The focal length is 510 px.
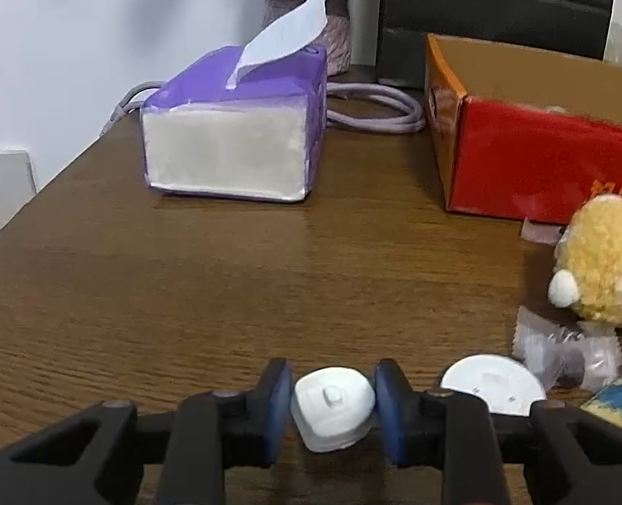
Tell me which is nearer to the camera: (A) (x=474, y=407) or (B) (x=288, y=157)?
(A) (x=474, y=407)

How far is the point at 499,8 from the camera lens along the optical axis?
0.469 metres

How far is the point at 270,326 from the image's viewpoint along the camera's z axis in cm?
21.5

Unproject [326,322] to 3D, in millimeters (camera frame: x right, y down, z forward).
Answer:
(7, 31, 219)

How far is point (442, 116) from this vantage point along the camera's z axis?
316mm

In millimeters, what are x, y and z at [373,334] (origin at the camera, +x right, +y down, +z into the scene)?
(26, 35, 212)

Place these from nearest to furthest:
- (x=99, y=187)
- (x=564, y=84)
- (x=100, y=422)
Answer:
1. (x=100, y=422)
2. (x=99, y=187)
3. (x=564, y=84)

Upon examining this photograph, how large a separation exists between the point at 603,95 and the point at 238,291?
429 millimetres

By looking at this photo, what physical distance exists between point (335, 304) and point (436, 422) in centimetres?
12.9

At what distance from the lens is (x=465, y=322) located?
0.218m

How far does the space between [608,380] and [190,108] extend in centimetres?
25.1

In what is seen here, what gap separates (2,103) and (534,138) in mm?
834

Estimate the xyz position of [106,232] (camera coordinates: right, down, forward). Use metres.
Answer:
(-0.118, -0.011, 0.276)

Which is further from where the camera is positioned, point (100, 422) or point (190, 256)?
point (190, 256)

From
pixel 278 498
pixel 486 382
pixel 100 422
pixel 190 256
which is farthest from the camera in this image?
pixel 190 256

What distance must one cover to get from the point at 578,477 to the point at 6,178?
3.185 ft

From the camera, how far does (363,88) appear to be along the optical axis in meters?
0.464

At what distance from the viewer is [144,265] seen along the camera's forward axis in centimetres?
25.1

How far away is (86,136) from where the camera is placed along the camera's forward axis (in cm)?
74.7

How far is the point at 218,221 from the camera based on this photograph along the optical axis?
28.6cm

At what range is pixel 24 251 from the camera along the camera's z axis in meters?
0.258

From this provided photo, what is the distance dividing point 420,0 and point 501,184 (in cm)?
30.1

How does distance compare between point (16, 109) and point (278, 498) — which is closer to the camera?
point (278, 498)
